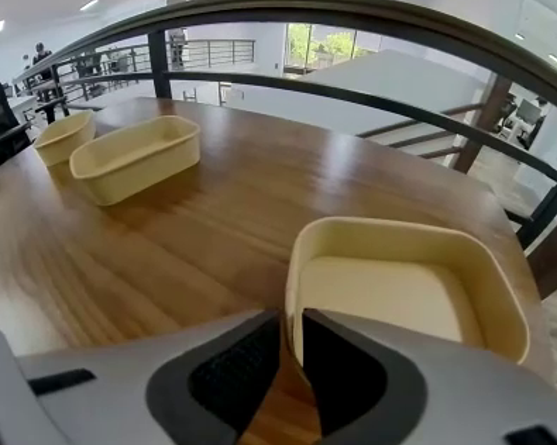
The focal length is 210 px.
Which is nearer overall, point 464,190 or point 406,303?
point 406,303

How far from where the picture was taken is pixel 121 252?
17.4 cm

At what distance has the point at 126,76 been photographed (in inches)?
28.58

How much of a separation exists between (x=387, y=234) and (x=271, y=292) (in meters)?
0.10

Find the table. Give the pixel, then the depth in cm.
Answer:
(205, 237), 19.4 cm

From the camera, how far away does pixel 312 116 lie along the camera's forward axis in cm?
199.2

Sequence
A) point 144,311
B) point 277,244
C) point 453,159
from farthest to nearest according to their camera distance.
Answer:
point 453,159 > point 277,244 > point 144,311

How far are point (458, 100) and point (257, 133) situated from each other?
2.05 meters

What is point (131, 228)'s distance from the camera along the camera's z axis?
7.64 inches

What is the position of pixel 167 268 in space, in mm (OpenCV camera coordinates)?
(-94, 39, 169)

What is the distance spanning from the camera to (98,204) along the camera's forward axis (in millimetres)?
212

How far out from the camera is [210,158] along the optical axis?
29.6 cm

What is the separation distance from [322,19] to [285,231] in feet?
1.67

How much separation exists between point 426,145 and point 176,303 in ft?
7.42

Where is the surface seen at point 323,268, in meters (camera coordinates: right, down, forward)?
(0.035, 0.036, 0.162)

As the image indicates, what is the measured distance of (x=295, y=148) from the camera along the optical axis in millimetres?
331

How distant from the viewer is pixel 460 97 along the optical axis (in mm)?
1285

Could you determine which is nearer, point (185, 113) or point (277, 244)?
point (277, 244)
